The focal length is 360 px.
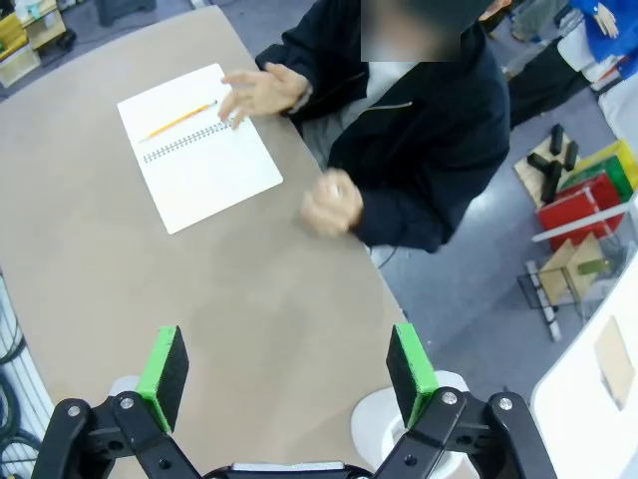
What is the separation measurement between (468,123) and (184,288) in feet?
1.652

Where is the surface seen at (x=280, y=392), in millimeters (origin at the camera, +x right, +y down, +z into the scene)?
(-60, 224, 534)

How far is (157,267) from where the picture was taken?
1.733 feet

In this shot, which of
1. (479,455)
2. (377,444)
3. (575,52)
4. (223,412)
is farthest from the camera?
(575,52)

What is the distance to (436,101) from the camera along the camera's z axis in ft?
1.664

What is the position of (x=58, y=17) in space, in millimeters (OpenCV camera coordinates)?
(-1331, -1176, 1220)

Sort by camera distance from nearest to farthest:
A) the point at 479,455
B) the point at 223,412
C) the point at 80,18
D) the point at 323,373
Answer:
the point at 479,455 < the point at 223,412 < the point at 323,373 < the point at 80,18

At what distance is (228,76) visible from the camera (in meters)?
0.487

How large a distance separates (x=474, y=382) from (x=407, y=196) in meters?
1.359

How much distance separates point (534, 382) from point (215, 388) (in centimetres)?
185.0

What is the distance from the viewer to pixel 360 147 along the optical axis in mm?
658

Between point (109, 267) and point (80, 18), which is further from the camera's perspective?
point (80, 18)

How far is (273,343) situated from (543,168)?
2158 mm

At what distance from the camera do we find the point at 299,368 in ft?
1.801

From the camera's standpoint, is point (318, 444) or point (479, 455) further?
point (318, 444)

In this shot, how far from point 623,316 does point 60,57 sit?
2.636m

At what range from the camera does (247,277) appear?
1.837ft

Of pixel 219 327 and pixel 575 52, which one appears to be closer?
pixel 219 327

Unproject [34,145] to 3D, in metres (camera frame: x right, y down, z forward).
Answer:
(-0.531, -0.192, 0.508)

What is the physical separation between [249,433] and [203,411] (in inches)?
3.10

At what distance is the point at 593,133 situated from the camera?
7.580 feet

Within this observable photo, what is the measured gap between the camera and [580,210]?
159.6cm

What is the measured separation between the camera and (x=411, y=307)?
157.3 cm
